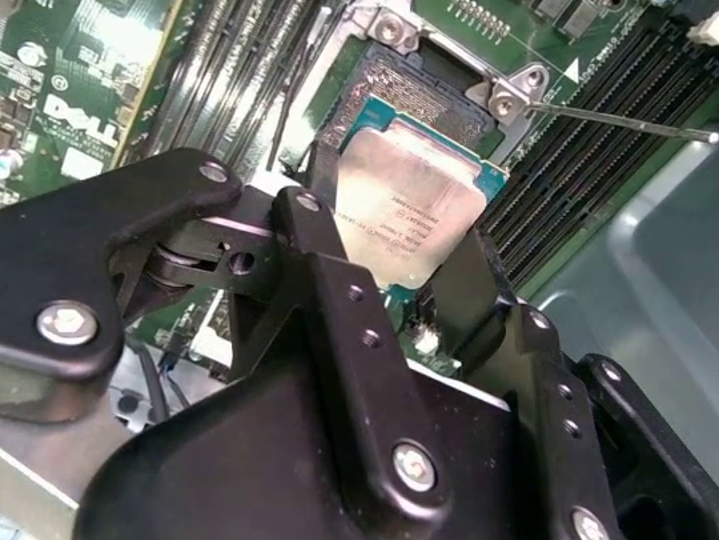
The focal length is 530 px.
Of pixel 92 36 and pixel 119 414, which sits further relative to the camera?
pixel 119 414

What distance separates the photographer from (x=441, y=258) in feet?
0.51

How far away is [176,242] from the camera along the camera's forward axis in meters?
0.10

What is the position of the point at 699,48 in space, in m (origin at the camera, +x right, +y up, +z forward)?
(0.105, 0.068, 0.160)

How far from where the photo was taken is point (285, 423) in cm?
6.7

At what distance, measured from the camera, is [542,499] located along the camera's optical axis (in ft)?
0.23

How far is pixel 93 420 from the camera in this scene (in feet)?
0.21

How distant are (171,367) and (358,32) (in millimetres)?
163

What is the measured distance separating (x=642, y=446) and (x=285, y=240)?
0.08m

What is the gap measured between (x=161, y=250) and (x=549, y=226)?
156 millimetres

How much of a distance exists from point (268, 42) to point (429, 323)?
127 mm

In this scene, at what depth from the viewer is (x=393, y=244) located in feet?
0.50

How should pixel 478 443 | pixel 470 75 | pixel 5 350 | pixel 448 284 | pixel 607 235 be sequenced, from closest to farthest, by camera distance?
pixel 5 350
pixel 478 443
pixel 448 284
pixel 470 75
pixel 607 235

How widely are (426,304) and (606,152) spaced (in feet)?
0.30

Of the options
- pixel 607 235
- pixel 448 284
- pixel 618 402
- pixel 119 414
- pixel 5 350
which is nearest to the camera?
pixel 5 350

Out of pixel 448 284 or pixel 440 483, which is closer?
pixel 440 483

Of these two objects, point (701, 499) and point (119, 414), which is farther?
point (119, 414)

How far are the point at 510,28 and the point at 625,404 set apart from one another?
12.1cm

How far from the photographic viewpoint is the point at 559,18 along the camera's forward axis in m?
0.16

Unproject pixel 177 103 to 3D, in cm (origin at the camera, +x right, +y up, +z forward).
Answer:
(-6.2, 5.7, 17.8)

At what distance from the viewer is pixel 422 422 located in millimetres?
70

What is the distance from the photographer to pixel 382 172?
14.1 cm

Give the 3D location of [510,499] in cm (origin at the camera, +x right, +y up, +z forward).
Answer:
(2.1, -3.2, 7.5)
